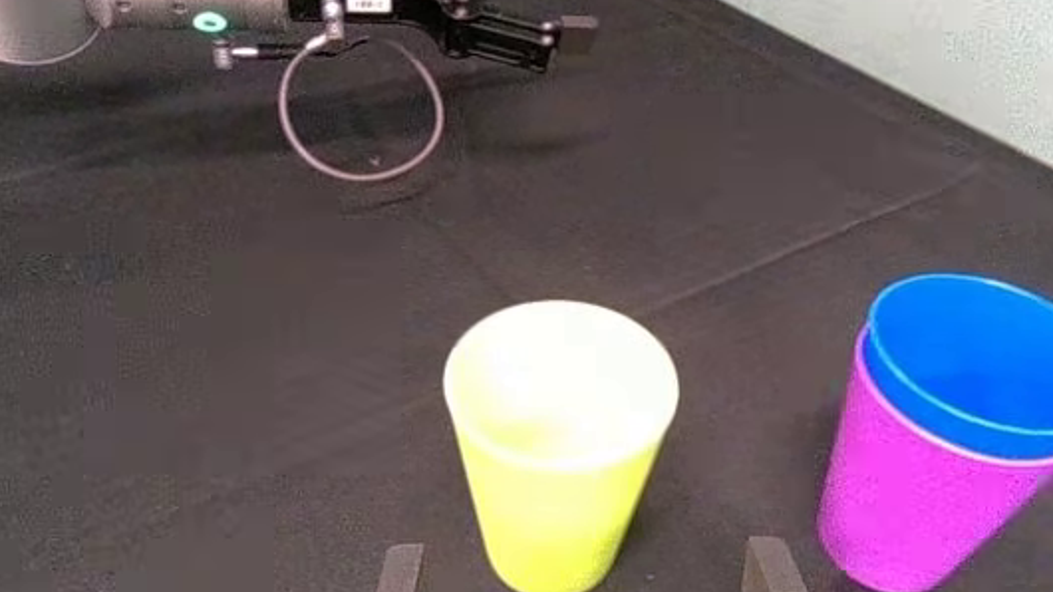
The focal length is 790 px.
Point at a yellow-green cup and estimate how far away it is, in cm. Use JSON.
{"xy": [559, 438], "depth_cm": 25.6}
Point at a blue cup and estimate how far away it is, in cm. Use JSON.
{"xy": [990, 360], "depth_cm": 24.4}
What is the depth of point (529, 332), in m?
0.236
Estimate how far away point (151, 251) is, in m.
0.384
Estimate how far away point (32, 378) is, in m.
0.319
